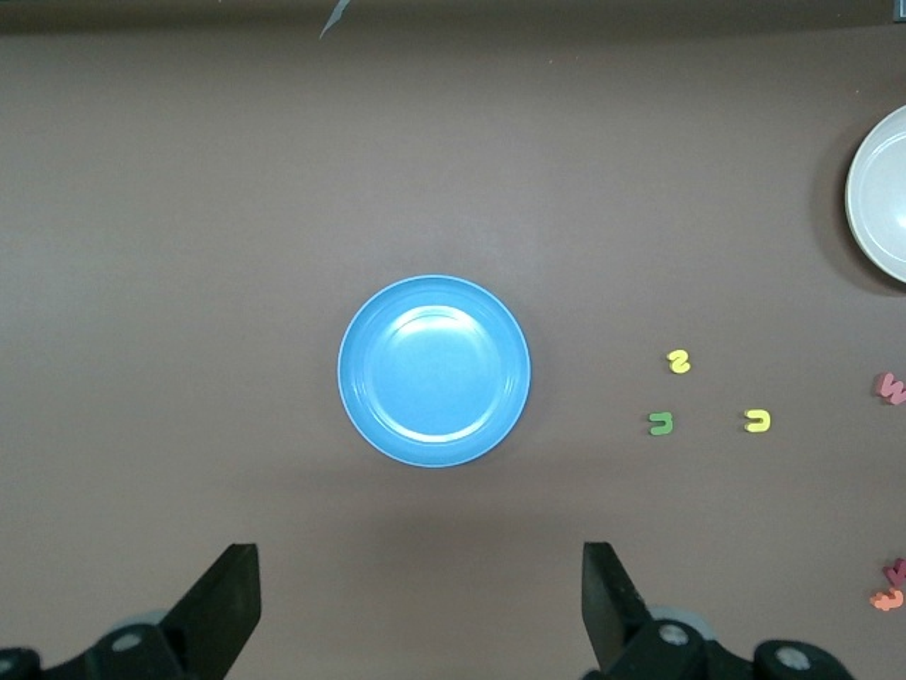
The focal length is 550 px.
The real width of the blue plate is roughly 7.8 in.
The blue plate sits 22.9 in from the camera.
